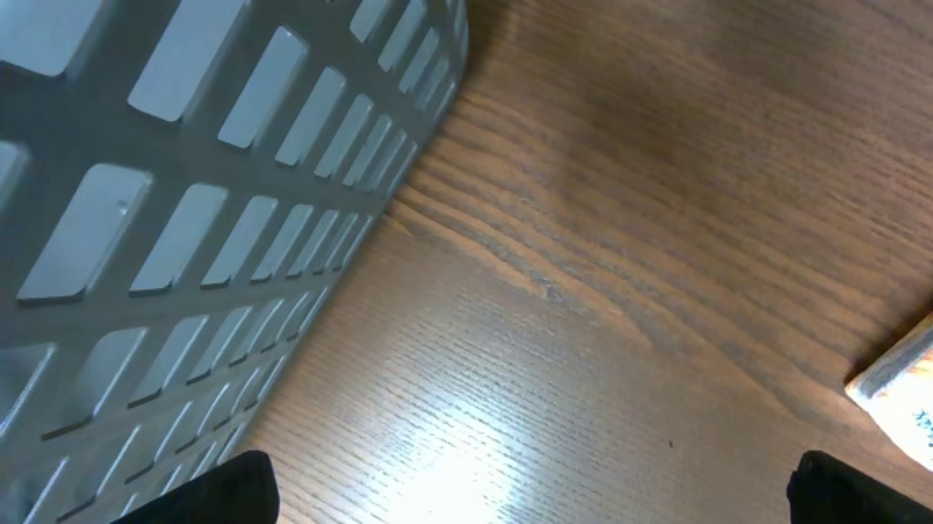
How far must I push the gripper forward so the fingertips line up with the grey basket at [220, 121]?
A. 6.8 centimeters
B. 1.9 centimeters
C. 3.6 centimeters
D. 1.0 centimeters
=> C
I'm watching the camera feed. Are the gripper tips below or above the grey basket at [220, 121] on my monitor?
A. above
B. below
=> B
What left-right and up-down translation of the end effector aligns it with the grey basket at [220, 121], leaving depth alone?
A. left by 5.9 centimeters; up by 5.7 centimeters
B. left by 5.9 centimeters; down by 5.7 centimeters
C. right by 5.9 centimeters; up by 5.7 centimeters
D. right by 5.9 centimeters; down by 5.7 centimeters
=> A
